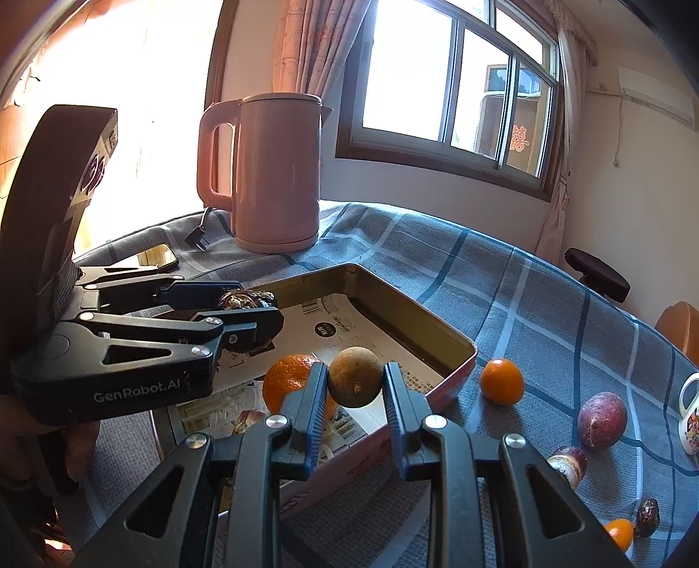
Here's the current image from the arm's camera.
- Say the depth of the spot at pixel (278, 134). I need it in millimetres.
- 297 mm
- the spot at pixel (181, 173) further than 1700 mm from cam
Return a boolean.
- False
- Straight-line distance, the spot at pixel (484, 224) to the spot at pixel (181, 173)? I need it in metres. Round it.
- 1.72 m
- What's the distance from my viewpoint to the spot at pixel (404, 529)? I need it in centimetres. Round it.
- 11 cm
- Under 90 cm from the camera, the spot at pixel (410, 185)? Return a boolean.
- False
